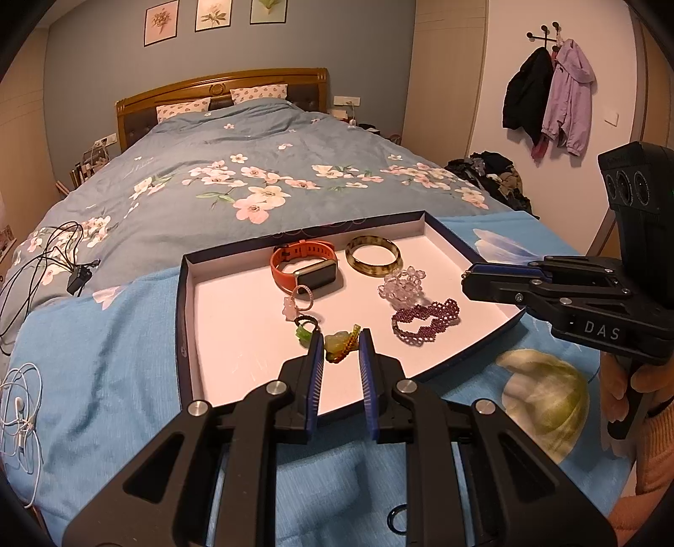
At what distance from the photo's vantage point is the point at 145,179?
24.10 inches

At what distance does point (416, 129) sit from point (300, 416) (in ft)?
8.733

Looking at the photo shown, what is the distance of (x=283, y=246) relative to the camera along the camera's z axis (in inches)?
10.46

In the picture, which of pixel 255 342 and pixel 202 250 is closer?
pixel 255 342

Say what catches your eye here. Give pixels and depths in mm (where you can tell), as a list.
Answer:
- yellow-green pendant (335, 342): 121 mm
- amber bangle (373, 256)
- green ring (306, 330)
- purple beaded bracelet (426, 322)
- black ring (398, 520)
- pink charm ring (295, 301)

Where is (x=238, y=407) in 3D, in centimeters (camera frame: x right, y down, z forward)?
(-3.1, 4.2, 6.8)

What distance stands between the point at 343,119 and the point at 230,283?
228.3cm

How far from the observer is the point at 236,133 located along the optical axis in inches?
46.58

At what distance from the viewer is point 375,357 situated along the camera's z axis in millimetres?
98

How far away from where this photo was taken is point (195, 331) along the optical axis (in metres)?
0.196

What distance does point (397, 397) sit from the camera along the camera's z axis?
3.01 inches

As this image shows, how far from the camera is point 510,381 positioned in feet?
0.572

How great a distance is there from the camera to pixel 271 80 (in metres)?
1.583

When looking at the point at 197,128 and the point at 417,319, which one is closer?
the point at 417,319

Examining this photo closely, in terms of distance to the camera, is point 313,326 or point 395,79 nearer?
point 313,326

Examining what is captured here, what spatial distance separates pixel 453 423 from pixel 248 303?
0.203 m

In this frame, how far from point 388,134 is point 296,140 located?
1.686 metres

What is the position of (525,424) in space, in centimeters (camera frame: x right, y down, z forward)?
(15.0, 12.4, 14.2)
